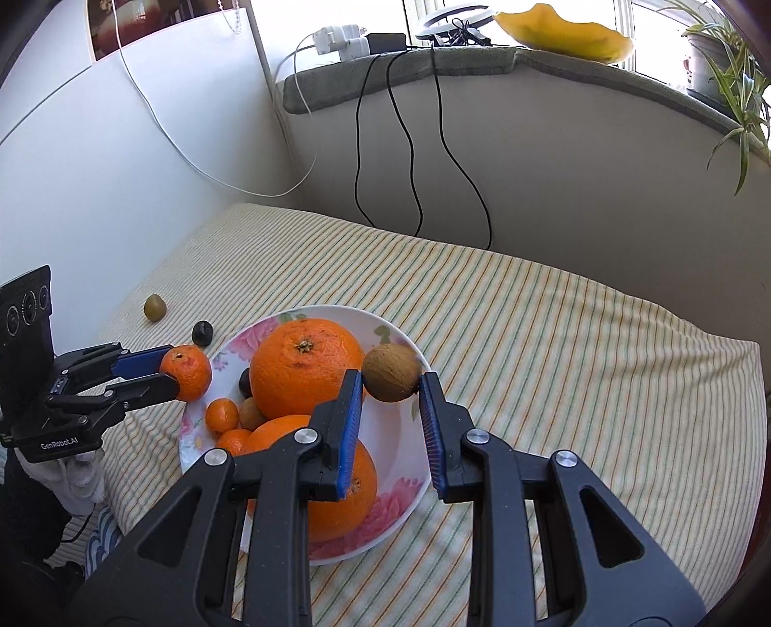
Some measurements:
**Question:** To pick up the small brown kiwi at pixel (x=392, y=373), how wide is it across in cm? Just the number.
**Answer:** 2.4

